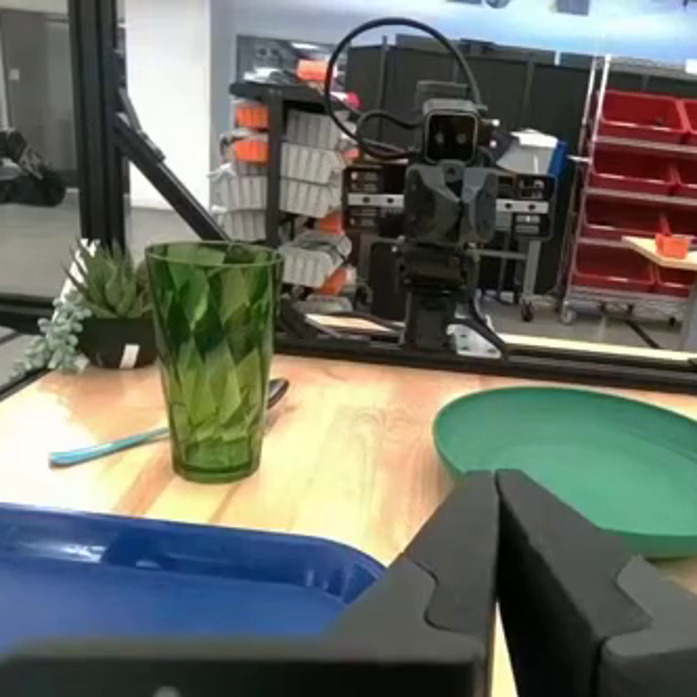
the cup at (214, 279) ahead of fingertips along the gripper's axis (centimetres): 32
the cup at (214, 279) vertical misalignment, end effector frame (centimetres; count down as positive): 3
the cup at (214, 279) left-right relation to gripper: left
